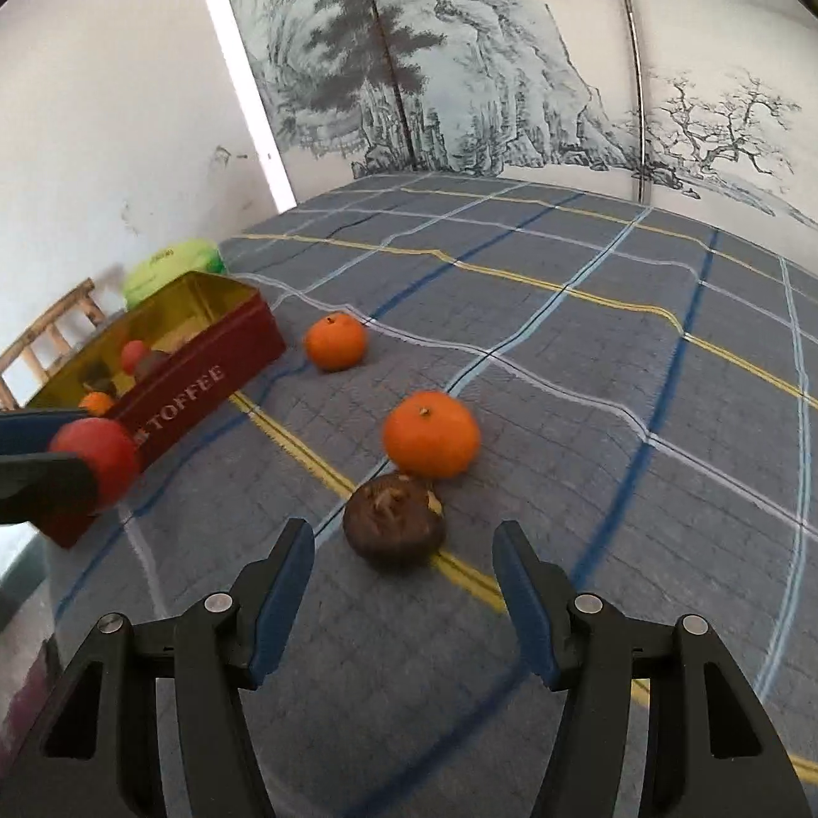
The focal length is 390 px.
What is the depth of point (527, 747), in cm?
9.0
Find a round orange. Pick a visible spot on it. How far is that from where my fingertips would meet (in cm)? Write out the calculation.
Where the fingertips would meet: at (403, 533), depth ≈ 12.9 cm
Round orange: at (429, 435), depth ≈ 15.6 cm
Ahead = object depth - fingertip depth = 15.6 - 12.9 = 2.7 cm
Right of the fingertips ≈ 1.1 cm
Down from the fingertips ≈ -3.3 cm
Total distance = sqrt(ahead^2 + right^2 + down^2) = sqrt(2.7^2 + 1.1^2 + (-3.3)^2) = 4.4 cm
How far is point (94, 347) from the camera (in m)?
0.29
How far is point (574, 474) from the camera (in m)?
0.16
